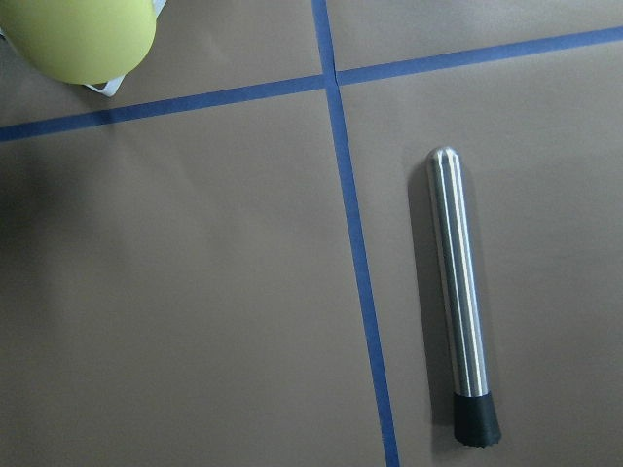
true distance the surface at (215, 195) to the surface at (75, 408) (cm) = 18
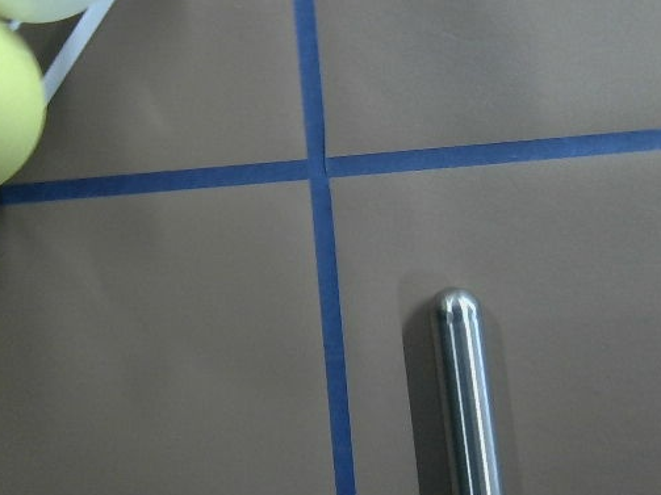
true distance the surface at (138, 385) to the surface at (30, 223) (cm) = 9
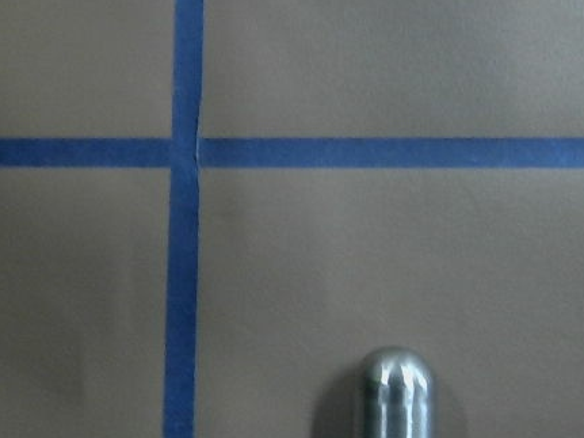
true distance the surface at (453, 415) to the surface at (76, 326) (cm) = 12
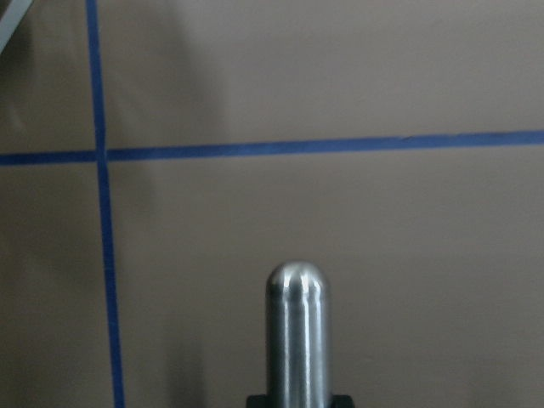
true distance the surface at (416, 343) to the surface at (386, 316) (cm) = 3
